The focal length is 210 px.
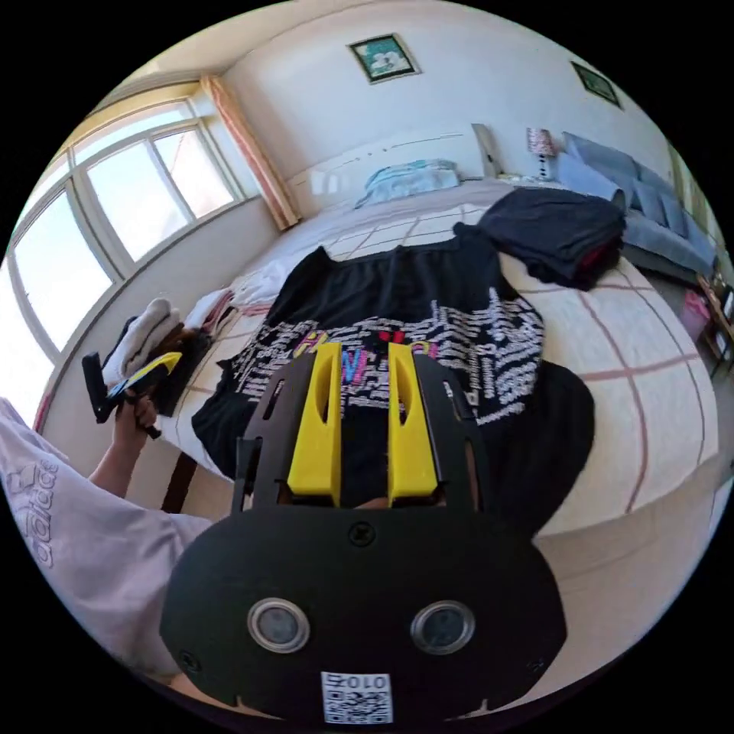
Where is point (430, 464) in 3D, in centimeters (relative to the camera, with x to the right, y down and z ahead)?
(2.1, 3.0, 6.6)

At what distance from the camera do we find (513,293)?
302 mm

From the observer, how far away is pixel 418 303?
364 millimetres

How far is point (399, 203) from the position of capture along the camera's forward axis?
1098 millimetres

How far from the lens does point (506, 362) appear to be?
239mm

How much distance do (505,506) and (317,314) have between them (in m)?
0.465

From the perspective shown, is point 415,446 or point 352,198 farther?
point 352,198

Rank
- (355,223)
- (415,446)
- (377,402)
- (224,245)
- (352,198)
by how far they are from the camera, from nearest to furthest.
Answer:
(415,446) → (377,402) → (355,223) → (224,245) → (352,198)

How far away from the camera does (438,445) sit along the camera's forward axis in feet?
0.231

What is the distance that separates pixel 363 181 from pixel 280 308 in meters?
2.053

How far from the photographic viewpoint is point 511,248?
359 mm

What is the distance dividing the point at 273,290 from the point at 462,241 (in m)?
0.543

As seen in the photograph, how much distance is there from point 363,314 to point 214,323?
25.70 inches

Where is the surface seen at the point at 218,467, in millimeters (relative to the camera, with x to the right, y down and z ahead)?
(-312, 196, 357)

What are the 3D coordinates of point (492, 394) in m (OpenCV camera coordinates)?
(0.146, 0.024, 0.224)

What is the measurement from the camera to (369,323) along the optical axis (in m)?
0.366

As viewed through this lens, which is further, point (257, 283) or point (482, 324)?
point (257, 283)

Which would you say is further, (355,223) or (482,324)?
(355,223)

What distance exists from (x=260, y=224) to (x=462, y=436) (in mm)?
2414

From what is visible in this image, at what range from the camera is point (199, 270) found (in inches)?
46.30

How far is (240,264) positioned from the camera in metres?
1.501

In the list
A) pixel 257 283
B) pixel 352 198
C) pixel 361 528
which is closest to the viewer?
pixel 361 528

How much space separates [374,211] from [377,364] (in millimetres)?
1316
